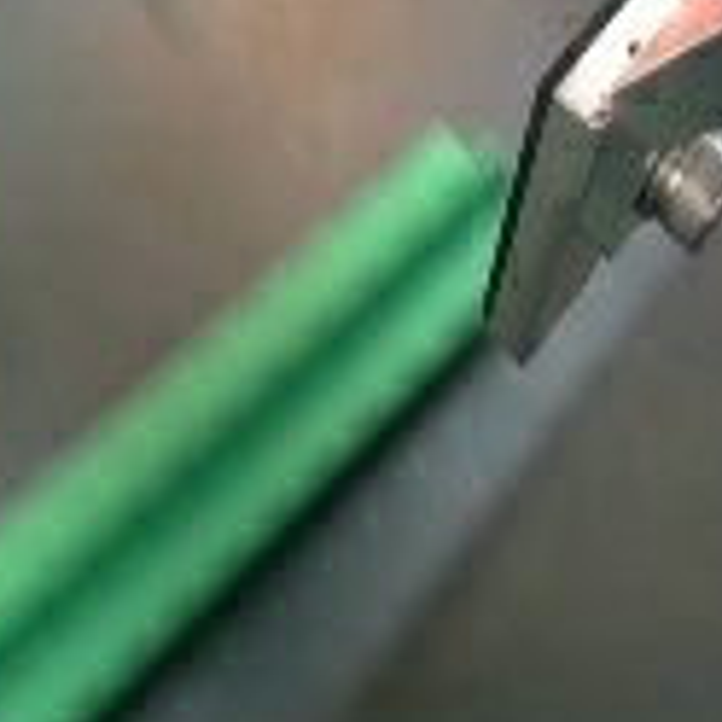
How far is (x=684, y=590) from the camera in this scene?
0.21m

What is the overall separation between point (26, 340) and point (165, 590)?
0.237 ft

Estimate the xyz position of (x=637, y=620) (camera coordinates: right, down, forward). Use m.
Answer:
(0.060, 0.042, 0.210)

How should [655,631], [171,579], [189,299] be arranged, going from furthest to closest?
[189,299] → [655,631] → [171,579]

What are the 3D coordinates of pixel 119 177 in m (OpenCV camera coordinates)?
(-0.066, -0.038, 0.242)

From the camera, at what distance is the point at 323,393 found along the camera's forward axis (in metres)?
0.20

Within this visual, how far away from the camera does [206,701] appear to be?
195 millimetres

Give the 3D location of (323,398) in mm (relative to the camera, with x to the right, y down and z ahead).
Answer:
(-9, 6, 198)

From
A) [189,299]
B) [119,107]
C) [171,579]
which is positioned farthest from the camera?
[119,107]

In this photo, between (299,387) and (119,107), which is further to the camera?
(119,107)

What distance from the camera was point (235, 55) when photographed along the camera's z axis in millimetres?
262

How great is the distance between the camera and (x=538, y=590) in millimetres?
210

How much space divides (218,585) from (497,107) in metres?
0.13

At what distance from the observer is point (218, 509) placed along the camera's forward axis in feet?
0.61

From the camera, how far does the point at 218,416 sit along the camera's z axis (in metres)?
0.19

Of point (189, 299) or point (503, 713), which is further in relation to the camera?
point (189, 299)

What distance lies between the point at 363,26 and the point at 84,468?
0.14 metres

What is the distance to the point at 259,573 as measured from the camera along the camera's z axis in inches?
8.11

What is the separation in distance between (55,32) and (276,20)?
0.07 m

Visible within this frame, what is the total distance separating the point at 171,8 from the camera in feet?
0.88

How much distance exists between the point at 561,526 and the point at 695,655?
0.109ft

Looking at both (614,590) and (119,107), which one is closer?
(614,590)
